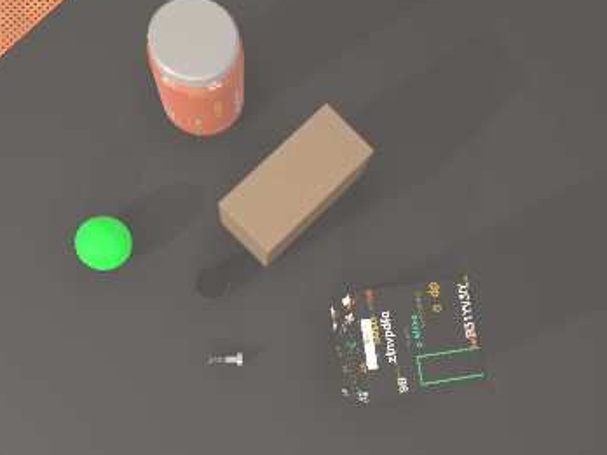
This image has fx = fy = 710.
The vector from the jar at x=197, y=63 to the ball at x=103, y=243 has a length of 0.15 m.
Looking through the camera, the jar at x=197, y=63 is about 0.49 m away.
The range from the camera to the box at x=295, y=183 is 0.52 m.
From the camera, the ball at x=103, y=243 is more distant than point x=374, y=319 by 0.09 m.
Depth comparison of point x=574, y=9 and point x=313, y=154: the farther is point x=574, y=9.
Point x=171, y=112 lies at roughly 0.56 m from the camera.
